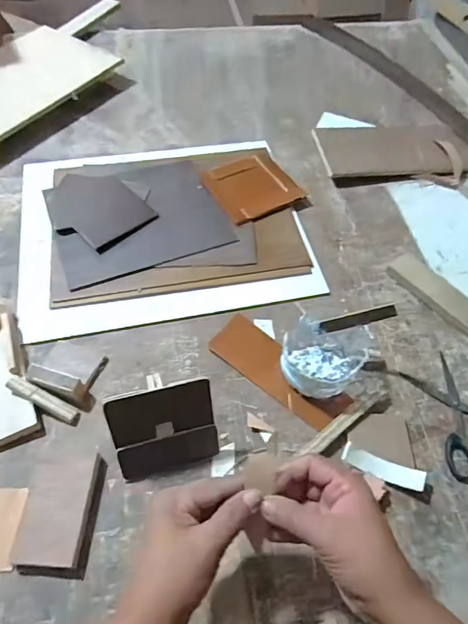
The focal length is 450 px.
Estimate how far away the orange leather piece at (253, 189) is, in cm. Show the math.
Endpoints: (200, 176), (306, 197)
Actual span ~ 16.8 cm
Span in pixels = sqrt((306 - 200)**2 + (197 - 176)**2) = 108 px
Distance = focal length * actual span / span in pixels = 450 * 16.8 / 108 = 70.0 cm
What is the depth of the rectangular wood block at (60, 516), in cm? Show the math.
Endpoints: (70, 458), (45, 576)
Actual span ~ 11.7 cm
Span in pixels = sqrt((70 - 45)**2 + (576 - 458)**2) = 121 px
Distance = focal length * actual span / span in pixels = 450 * 11.7 / 121 = 43.5 cm
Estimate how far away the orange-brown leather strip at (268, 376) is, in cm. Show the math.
Endpoints: (221, 329), (335, 416)
Actual span ~ 17.3 cm
Span in pixels = sqrt((335 - 221)**2 + (416 - 329)**2) = 143 px
Distance = focal length * actual span / span in pixels = 450 * 17.3 / 143 = 54.4 cm
